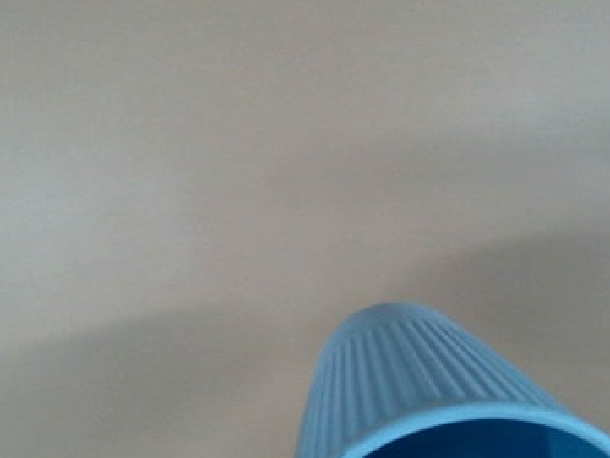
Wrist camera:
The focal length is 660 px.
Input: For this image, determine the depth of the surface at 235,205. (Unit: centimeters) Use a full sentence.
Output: From the lens, the surface at 235,205 is about 36.7 cm away.
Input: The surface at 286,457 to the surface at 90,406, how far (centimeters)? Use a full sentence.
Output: In the real scene, the surface at 286,457 and the surface at 90,406 are separated by 11.6 cm, point to point.
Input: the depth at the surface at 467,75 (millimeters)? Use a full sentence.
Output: The range from the camera to the surface at 467,75 is 370 mm.
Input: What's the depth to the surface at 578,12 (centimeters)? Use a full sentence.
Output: The distance from the camera to the surface at 578,12 is 37.2 cm.
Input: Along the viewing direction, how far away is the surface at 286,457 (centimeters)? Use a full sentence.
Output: The camera sees the surface at 286,457 at a depth of 37.6 cm.
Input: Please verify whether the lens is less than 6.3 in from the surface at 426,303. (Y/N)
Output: N
